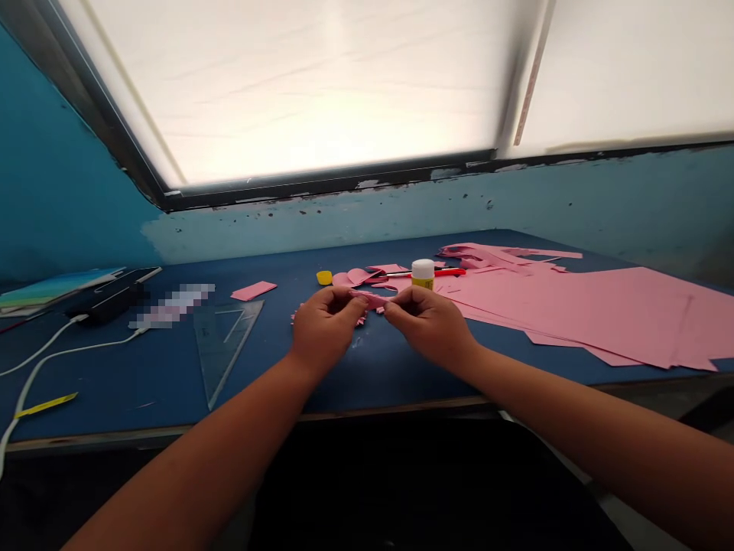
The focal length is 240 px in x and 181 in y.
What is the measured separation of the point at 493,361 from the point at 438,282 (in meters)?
0.265

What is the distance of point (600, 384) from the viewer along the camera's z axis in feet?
0.853

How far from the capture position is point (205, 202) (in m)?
0.669

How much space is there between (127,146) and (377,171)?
2.140 ft

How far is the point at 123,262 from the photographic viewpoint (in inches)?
27.92

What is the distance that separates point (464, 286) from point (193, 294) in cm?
53.9

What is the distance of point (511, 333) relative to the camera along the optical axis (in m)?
0.319

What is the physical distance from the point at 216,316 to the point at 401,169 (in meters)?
0.664

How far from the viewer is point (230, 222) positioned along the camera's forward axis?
2.330 ft

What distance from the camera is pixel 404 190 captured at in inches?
28.59

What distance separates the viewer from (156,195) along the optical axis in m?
0.631

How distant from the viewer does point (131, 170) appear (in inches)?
23.08

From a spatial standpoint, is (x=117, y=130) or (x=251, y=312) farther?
(x=117, y=130)

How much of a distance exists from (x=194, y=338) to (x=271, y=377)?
8.97 inches

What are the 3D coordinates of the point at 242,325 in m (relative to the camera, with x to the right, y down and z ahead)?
(-0.203, 0.109, 0.370)

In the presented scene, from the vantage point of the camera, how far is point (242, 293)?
0.474 m

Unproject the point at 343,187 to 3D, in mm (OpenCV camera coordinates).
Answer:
(-70, -340, 694)

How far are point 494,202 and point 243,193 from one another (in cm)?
76.5

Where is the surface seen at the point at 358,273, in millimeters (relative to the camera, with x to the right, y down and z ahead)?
(-20, -4, 504)
